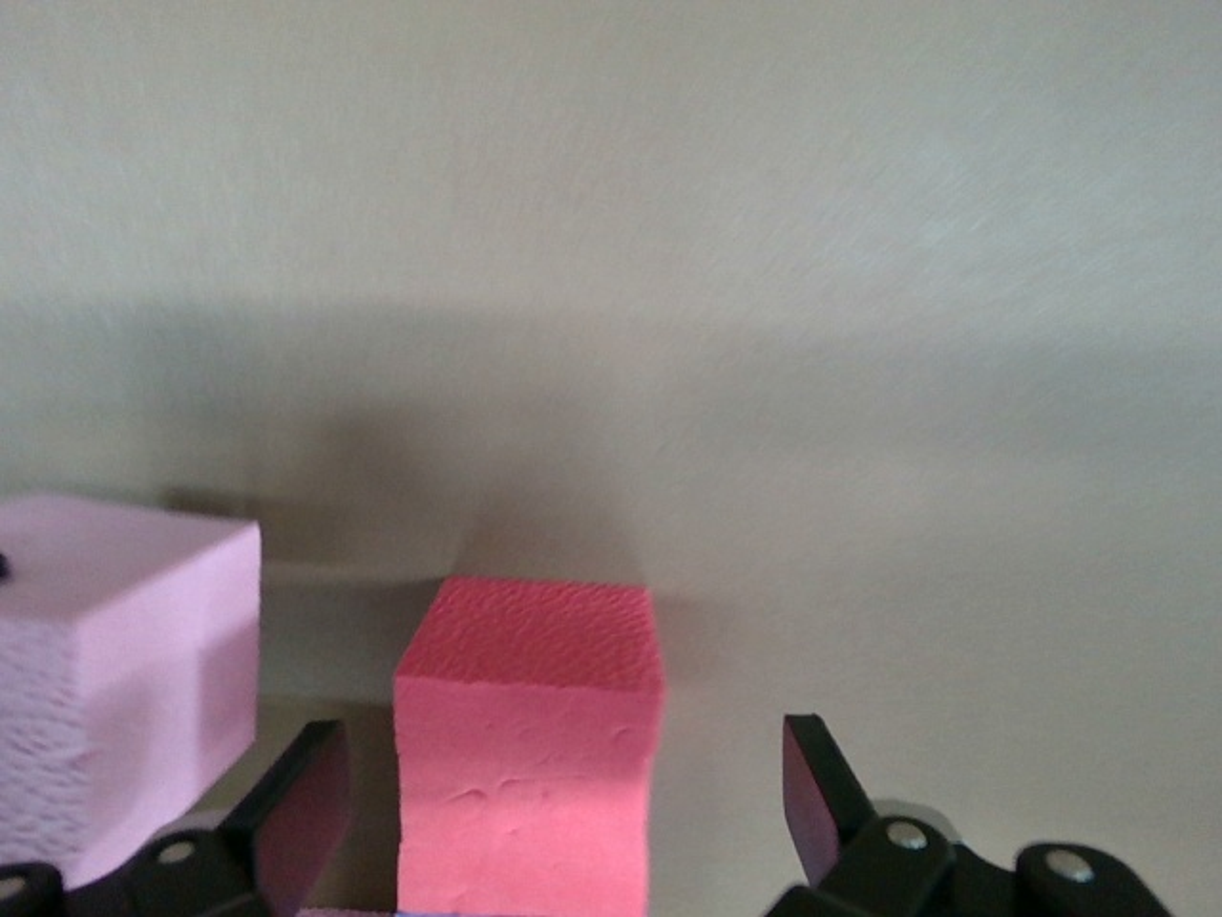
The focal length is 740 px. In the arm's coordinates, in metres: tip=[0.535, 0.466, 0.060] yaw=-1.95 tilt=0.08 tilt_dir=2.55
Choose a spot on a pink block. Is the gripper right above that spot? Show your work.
Pink block: at (527, 682)
Where the gripper would land: (567, 730)
Offset right in the image: about -0.008 m
Offset up in the image: about 0.012 m
Image right, in the arm's axes = (cos(yaw), sin(yaw)) = (cos(-1.95), sin(-1.95)) = (-0.370, -0.929)
Image up, in the arm's axes = (-sin(yaw), cos(yaw)) = (0.929, -0.370)
Move = offset right * image right + offset up * image up = -0.008 * (-0.370, -0.929) + 0.012 * (0.929, -0.370) = (0.014, 0.003) m
Target = tip + move = (0.535, 0.466) + (0.014, 0.003) = (0.549, 0.469) m
Distance to move = sqrt(0.014^2 + 0.003^2) = 0.014 m
Lined up (within 0.02 m)? 0.014 < 0.02, so yes
